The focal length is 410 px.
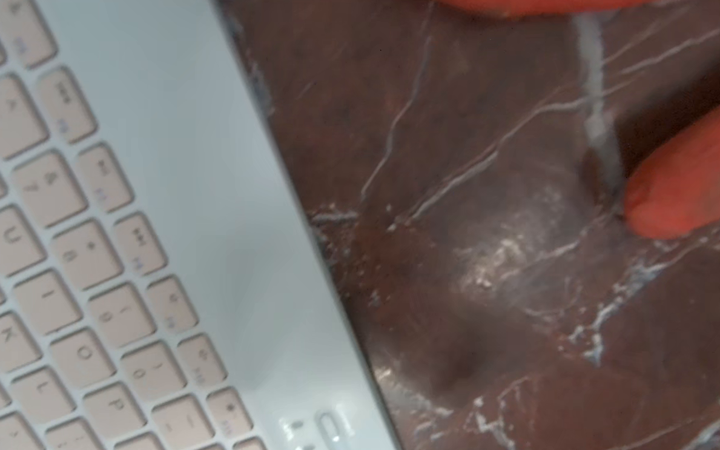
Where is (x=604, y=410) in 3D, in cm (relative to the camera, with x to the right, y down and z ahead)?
(7.1, 5.1, 11.8)

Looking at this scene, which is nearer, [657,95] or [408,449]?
[657,95]

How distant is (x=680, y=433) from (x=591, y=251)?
6.2 centimetres

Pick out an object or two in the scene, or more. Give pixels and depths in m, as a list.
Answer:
- pink keyboard (22, 220): 0.100 m

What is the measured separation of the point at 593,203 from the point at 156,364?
12.2 centimetres

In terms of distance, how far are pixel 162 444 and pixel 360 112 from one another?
4.20 inches

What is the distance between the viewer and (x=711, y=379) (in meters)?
0.116

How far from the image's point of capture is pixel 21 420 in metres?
0.112

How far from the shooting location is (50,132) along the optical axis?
0.316 ft

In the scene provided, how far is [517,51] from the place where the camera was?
99 mm

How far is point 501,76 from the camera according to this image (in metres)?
0.099

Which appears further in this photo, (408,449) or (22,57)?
(408,449)

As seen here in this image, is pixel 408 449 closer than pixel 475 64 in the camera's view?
No

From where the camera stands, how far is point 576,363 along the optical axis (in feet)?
0.377

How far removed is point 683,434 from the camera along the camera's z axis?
0.120 metres

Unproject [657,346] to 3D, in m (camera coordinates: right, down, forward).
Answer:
(0.081, 0.032, 0.114)

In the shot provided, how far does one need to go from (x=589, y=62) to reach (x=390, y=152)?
48 millimetres

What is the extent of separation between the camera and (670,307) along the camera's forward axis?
112mm
